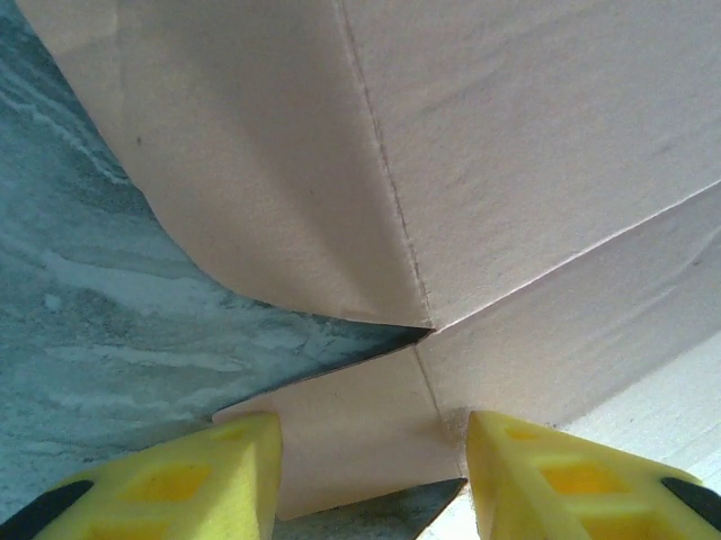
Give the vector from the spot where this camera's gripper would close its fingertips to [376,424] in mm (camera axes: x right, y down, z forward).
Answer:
(1, -1, 5)

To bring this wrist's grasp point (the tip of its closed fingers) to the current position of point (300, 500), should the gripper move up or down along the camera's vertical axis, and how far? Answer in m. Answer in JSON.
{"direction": "down", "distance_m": 0.019}

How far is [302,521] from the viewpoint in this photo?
0.106 metres

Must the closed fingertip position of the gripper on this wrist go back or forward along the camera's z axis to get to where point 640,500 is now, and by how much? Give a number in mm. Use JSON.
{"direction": "back", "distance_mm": 35}

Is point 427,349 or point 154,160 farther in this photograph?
point 427,349

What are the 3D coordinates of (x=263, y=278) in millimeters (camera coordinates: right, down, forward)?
(-19, 1, 82)

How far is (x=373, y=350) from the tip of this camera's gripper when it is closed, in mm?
18

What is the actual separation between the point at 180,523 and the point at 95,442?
42 millimetres

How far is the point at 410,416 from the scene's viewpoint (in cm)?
9.8

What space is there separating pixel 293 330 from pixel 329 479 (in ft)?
0.129

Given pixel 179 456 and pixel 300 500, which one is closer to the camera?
pixel 179 456

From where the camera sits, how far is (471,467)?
89 mm

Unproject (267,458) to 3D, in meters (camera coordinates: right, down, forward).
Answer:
(-0.019, 0.035, 0.083)

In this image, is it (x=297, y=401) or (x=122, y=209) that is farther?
(x=297, y=401)

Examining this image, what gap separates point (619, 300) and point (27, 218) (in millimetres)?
116

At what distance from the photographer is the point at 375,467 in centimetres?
10.2

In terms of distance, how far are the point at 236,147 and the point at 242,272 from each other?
0.022 meters

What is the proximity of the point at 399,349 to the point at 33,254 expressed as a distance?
0.067m

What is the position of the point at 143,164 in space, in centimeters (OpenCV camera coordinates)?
(-3.5, -1.7, 6.8)

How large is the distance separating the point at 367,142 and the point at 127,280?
4.7 cm

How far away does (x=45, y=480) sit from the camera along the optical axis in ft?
0.275

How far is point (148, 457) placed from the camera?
0.071 m

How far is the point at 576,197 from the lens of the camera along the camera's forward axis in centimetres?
8.9

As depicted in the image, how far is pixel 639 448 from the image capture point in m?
0.130

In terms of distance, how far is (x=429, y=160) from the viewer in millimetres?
81
